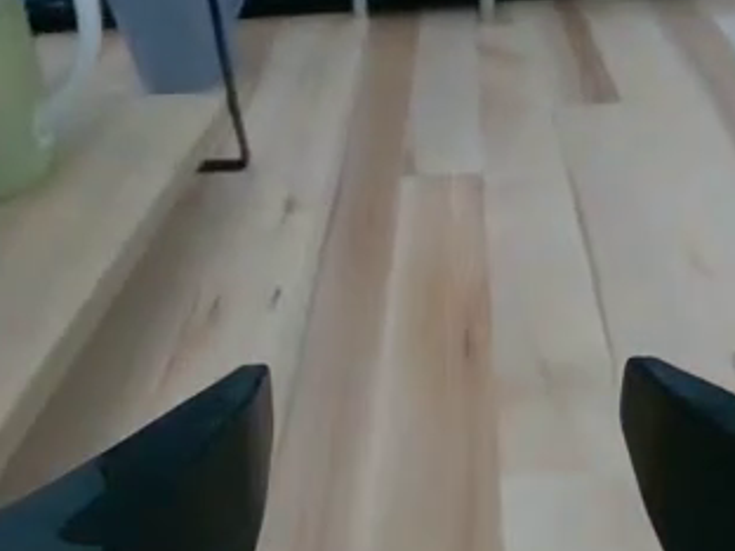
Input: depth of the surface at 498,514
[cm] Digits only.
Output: 23.8
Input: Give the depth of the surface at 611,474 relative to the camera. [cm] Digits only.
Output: 24.6
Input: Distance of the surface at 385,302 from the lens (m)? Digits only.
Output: 0.333
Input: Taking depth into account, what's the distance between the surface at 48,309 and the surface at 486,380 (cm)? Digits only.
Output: 16.1
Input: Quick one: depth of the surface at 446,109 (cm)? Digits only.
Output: 49.4
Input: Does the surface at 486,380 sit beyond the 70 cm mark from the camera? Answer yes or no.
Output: no
